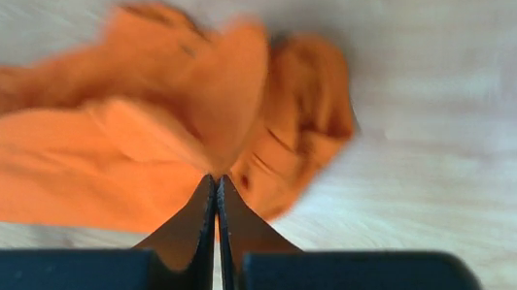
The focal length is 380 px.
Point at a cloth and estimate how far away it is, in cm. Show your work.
Pixel: (100, 136)
Edges: (133, 7), (133, 230)
Span in the image = 230 − 7 = 223 px
Actual span ≈ 20.8 cm
Depth = focal length × actual span ÷ span in the image = 380 × 20.8 ÷ 223 = 35.4 cm
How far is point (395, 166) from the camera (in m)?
0.254
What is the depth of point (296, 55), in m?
0.253
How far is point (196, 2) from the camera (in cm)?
30.3
